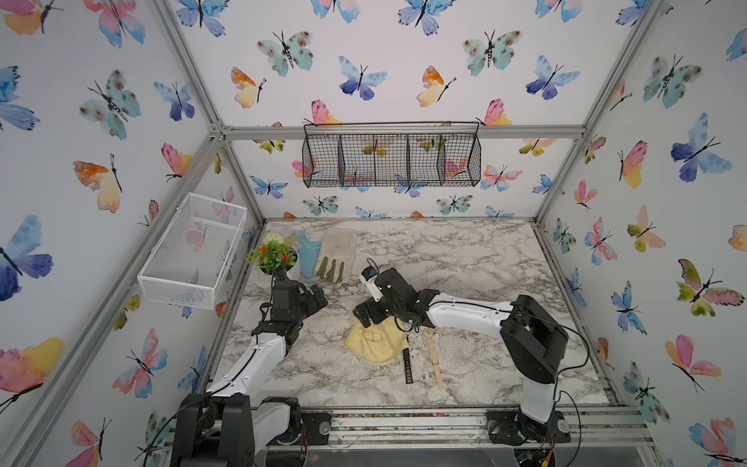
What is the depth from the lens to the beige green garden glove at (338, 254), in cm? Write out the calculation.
Edges: (321, 252), (354, 257)
Physical size ≈ 12.4 cm
Size in the image = √((354 − 321)² + (257 − 252)²) = 33 px
Focal length ≈ 290 px
Depth = focal length × physical size ÷ size in the image = 290 × 12.4 ÷ 33 = 109.0 cm
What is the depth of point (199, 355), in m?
0.89
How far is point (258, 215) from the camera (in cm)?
121.8
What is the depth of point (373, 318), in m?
0.78
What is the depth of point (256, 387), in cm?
49.4
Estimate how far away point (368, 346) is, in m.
0.88
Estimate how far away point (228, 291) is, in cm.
105.0
